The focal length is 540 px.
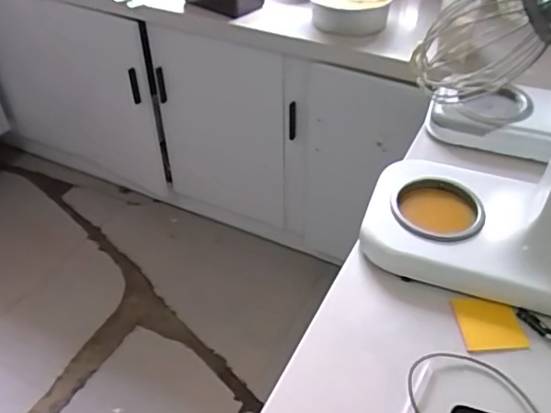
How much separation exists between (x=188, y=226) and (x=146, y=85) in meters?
0.500

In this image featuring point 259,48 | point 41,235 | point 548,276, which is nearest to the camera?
point 548,276

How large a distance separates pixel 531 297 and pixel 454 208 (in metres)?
0.162

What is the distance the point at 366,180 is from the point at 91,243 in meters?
1.003

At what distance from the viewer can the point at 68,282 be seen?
1853mm

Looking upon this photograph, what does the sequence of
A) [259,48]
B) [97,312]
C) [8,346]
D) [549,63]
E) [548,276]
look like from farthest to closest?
1. [97,312]
2. [8,346]
3. [259,48]
4. [549,63]
5. [548,276]

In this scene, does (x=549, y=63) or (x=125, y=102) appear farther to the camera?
(x=125, y=102)

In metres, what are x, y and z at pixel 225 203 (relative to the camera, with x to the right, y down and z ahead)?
(-0.169, -0.011, 1.826)

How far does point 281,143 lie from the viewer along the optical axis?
1.521m

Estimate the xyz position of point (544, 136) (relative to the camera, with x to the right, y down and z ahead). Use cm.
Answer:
(45.7, -12.0, 88.8)

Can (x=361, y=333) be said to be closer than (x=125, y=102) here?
Yes

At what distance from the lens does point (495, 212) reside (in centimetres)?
81.1

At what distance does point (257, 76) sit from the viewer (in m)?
1.398

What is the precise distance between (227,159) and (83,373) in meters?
0.733

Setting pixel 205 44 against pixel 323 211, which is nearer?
pixel 205 44

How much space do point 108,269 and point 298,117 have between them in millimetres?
867

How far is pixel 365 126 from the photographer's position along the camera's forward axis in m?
1.330

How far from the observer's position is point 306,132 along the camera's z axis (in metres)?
1.444

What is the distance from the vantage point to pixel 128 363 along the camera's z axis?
155.2 centimetres

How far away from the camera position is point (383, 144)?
1339 millimetres

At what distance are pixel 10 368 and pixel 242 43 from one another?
42.19 inches

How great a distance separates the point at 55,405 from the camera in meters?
1.462

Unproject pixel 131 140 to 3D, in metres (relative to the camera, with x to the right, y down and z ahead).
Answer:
(-0.486, -0.226, 1.831)
